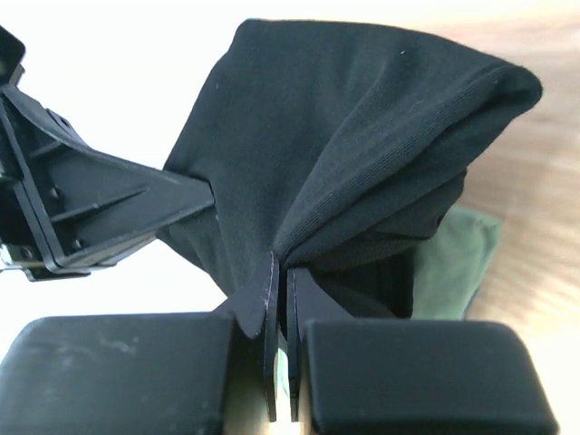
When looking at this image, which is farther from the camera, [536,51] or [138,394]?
[536,51]

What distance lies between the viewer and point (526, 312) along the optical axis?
206mm

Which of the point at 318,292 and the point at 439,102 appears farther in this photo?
the point at 439,102

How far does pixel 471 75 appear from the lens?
12.0 cm

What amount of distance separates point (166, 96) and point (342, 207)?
1.491 ft

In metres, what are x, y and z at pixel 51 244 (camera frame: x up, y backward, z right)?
(-0.013, -0.168, -0.115)

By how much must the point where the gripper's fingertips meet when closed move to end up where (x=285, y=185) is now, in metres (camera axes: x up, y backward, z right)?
(0.033, -0.021, 0.000)

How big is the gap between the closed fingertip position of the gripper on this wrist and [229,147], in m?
0.074

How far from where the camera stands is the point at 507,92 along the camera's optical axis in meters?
0.123

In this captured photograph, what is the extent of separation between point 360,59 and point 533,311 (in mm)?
172

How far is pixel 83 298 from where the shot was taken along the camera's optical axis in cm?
55.1

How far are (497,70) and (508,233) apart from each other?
0.428ft

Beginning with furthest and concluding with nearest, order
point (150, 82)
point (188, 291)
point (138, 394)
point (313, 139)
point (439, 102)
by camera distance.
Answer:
point (188, 291)
point (150, 82)
point (313, 139)
point (439, 102)
point (138, 394)

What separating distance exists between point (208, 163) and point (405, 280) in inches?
5.18

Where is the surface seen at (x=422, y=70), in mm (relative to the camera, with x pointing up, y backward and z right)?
(55, -132, 49)

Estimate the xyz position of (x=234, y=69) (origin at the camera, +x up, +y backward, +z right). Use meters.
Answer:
(0.079, -0.190, -0.031)

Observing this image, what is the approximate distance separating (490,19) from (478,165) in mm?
93

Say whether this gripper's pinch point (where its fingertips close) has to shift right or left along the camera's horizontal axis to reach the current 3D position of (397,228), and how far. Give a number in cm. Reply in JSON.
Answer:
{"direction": "right", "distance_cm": 4.6}

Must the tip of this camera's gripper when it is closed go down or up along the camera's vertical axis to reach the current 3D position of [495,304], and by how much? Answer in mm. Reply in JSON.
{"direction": "down", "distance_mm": 36}

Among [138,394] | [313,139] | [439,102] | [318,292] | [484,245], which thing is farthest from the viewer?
[484,245]

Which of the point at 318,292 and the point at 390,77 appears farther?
the point at 390,77

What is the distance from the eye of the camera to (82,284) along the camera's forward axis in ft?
1.780

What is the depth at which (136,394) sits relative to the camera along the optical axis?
1.16 inches

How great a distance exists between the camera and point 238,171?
7.18 inches

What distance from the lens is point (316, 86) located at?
169 mm

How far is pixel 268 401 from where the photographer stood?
2.76 inches

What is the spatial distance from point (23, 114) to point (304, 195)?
0.502ft
